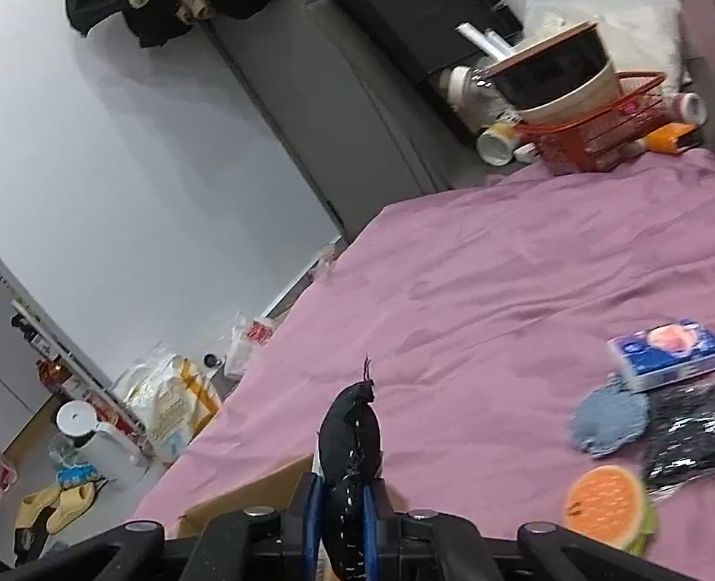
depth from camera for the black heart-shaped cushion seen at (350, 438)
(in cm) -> 12.8 centimetres.
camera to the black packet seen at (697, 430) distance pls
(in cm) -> 26.2 centimetres.
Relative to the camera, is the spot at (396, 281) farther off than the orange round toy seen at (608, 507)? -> Yes.
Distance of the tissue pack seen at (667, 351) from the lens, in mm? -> 314 millimetres.
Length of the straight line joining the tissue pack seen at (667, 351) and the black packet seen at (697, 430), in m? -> 0.066 metres.
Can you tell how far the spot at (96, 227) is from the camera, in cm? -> 135.3 centimetres.
